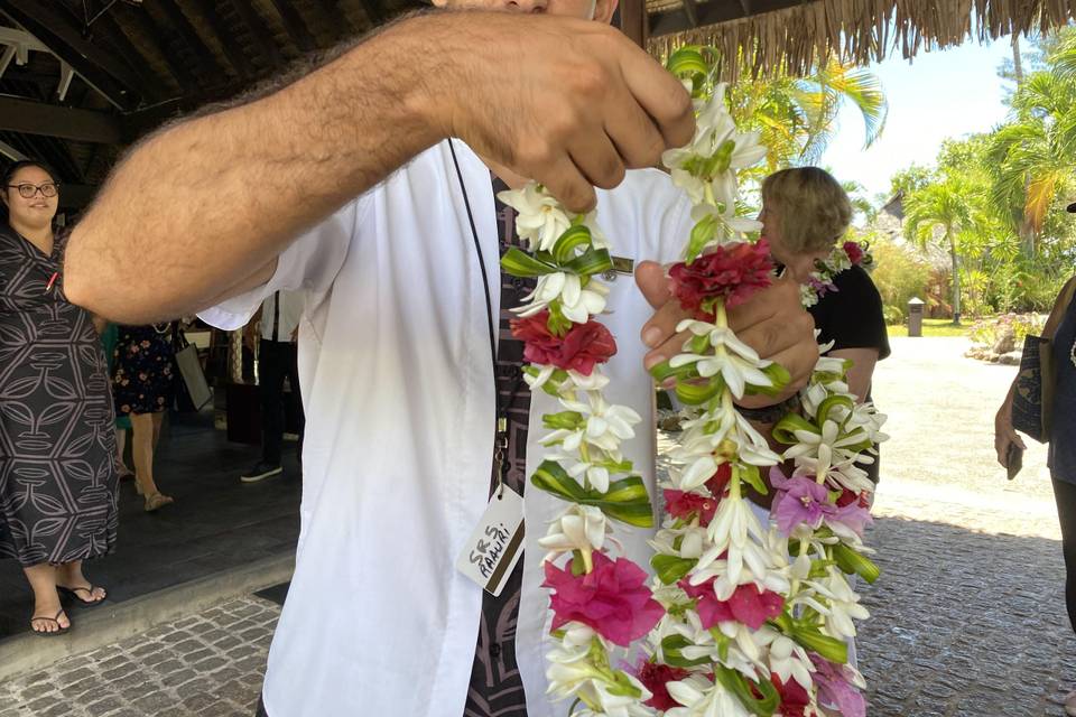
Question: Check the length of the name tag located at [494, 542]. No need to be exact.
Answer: 9 cm

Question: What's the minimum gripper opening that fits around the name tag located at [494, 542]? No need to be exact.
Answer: 5 cm

